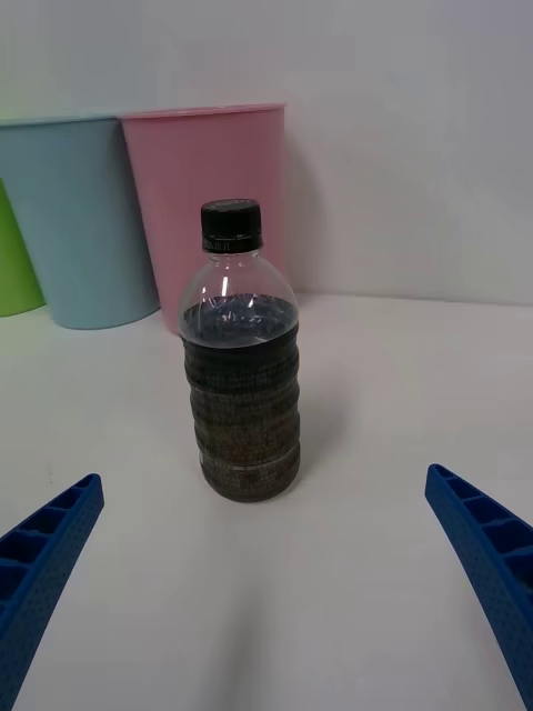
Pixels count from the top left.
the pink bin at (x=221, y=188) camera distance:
39 cm
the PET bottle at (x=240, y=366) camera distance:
23 cm
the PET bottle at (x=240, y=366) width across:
6 cm
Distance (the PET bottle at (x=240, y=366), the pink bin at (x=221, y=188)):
23 cm
